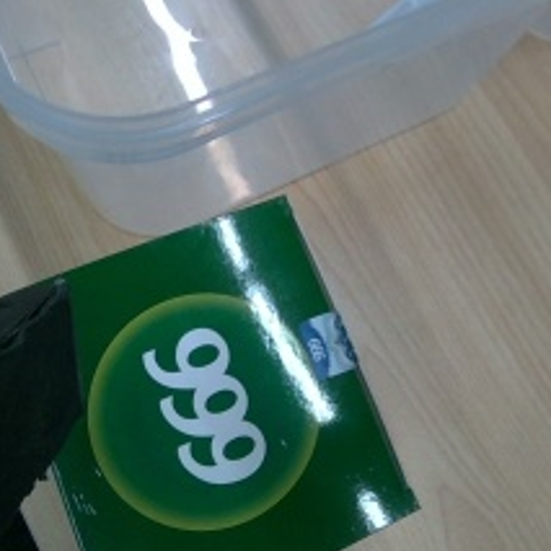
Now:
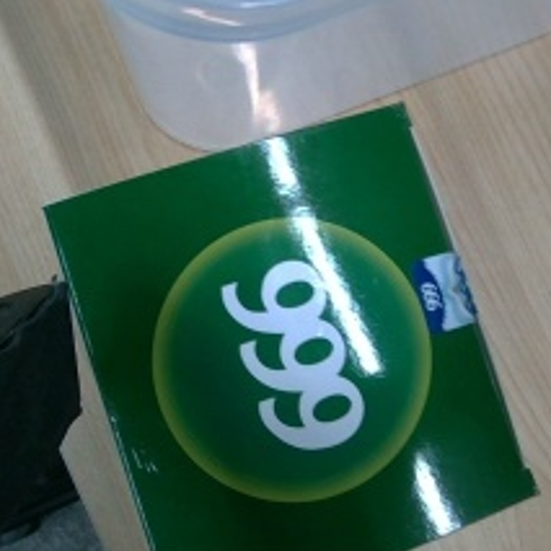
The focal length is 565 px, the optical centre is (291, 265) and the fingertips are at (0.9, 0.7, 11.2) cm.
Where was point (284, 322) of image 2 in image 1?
[195, 379]
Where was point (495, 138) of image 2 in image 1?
[399, 207]
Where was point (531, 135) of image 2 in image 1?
[430, 202]
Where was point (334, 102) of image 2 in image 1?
[256, 187]
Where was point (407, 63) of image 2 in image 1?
[318, 150]
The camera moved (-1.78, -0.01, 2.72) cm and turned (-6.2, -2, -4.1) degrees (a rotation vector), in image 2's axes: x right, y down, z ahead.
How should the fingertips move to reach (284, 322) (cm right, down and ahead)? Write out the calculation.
Same point in image 1: (195, 379)
Lens distortion: small
Corrected for the turn = (195, 379) rotated by (6.2, 2, 4.1) degrees = (211, 310)
Shift in x = 211 - 284 = -73 px
Pixels from centre = 211 - 291 = -80 px
Depth = (focal length × move right - pixels from centre × move ahead) / shift = (565 × (-1.78) - (-80) × 2.72) / (-73) = (-1005.7 - (-217.6)) / (-73) = -788.1 / (-73) = 10.8 cm
Right of the camera = (x - centre x) × depth / focal length = (284 - 291) × 10.8 / 565 = -0.1 cm
Down from the camera = (y - centre y) × depth / focal length = (322 - 265) × 10.8 / 565 = 1.1 cm
Offset = (right, down, depth) - fingertips = (-0.1, 1.1, 10.8) - (0.9, 0.7, 11.2) = (-1.0, 0.4, -0.4) cm
Would closing now pinch that exact spot? yes
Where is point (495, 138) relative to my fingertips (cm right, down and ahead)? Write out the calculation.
Same point in image 1: (399, 207)
Lens distortion: small
Corrected for the turn = (399, 207) rotated by (6.2, 2, 4.1) degrees = (428, 152)
Shift in x = 428 - 495 = -67 px
Pixels from centre = 428 - 291 = 137 px
Depth = (focal length × move right - pixels from centre × move ahead) / shift = (565 × (-1.78) - 137 × 2.72) / (-67) = (-1005.7 - 372.64) / (-67) = -1378.34 / (-67) = 20.6 cm
Right of the camera = (x - centre x) × depth / focal length = (495 - 291) × 20.6 / 565 = 7.4 cm
Down from the camera = (y - centre y) × depth / focal length = (138 - 265) × 20.6 / 565 = -4.6 cm
Offset = (right, down, depth) - fingertips = (7.4, -4.6, 20.6) - (0.9, 0.7, 11.2) = (6.5, -5.3, 9.4) cm
Would closing now pinch that exact spot? no
